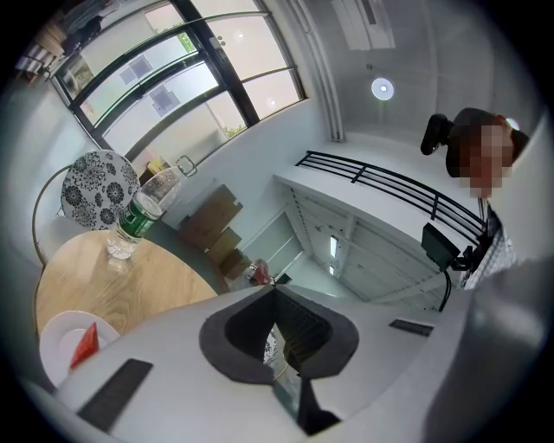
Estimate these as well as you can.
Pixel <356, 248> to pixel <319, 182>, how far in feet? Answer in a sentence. Taking depth into account, pixel <356, 248> and pixel <319, 182> are 6.1 ft apart.
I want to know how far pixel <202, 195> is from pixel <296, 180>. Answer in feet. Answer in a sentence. A string stretched from pixel <202, 195> to pixel <296, 180> would measure 5.8 ft.
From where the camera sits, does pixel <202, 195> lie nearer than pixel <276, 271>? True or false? true
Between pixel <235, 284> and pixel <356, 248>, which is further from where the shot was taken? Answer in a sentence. Of the two, pixel <356, 248> and pixel <235, 284>, the farther is pixel <235, 284>.
